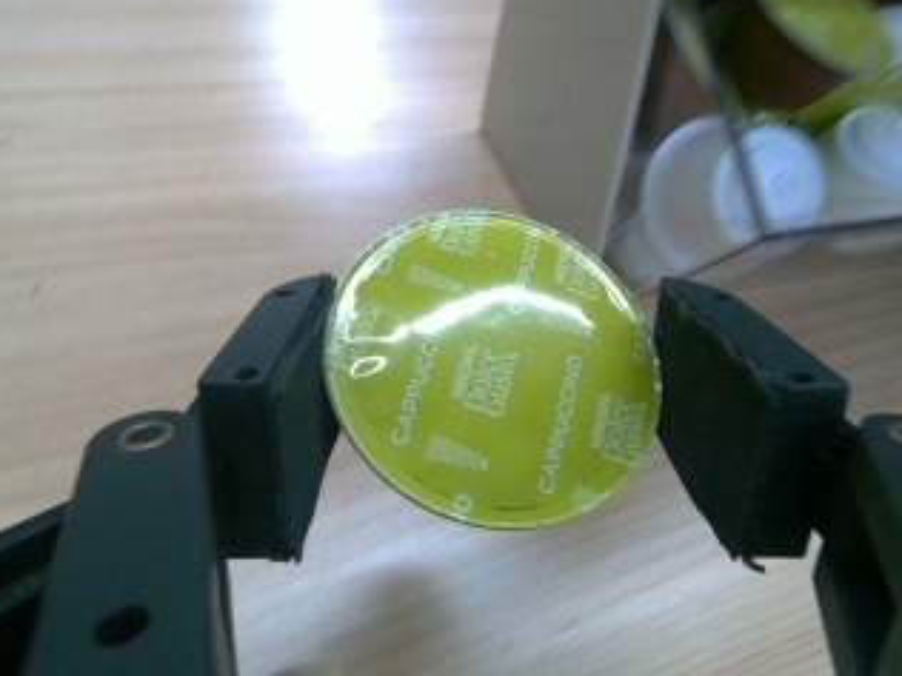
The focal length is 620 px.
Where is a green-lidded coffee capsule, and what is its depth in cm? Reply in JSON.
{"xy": [492, 366], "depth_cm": 9.5}
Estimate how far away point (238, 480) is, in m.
0.076
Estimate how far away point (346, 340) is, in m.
0.094
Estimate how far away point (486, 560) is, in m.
0.174
